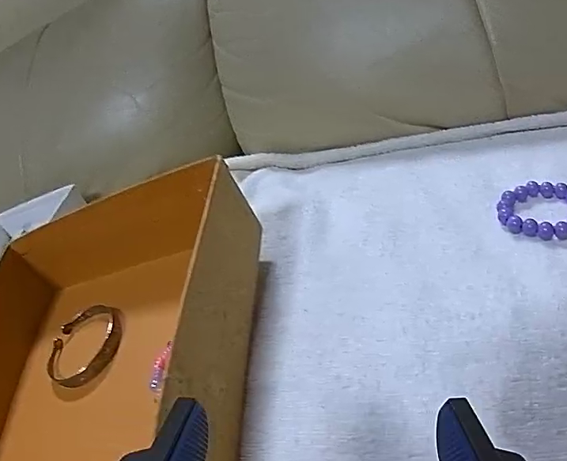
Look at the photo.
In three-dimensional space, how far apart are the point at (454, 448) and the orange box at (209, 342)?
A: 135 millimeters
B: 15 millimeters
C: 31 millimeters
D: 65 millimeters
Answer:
A
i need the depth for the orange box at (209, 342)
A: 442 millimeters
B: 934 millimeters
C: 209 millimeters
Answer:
C
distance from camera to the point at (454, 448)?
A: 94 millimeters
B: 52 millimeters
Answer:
A
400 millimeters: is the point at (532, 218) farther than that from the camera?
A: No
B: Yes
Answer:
A
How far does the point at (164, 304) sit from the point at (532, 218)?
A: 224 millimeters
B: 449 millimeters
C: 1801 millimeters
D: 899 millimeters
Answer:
A
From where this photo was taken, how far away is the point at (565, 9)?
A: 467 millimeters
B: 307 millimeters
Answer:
B
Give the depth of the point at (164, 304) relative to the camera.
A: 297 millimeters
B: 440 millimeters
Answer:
A
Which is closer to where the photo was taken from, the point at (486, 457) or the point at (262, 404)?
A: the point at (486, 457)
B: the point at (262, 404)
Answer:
A
